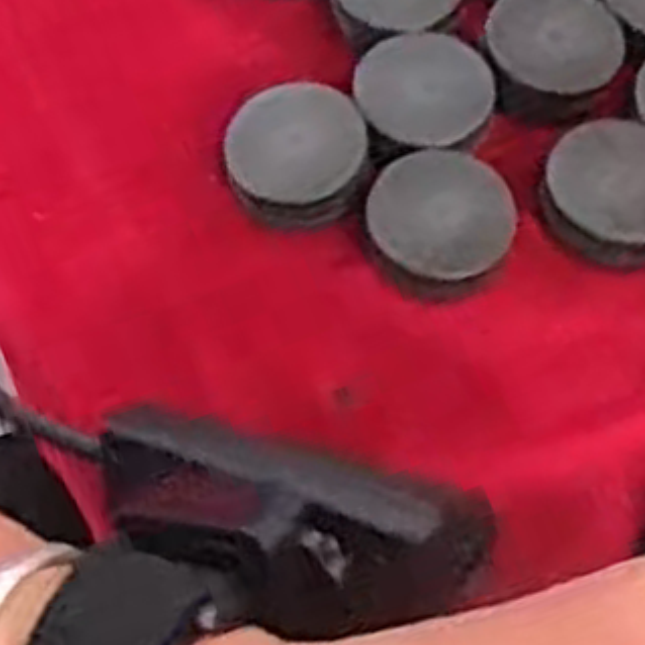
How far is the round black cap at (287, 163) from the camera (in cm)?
33.6
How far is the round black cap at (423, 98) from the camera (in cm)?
34.3
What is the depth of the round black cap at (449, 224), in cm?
32.9
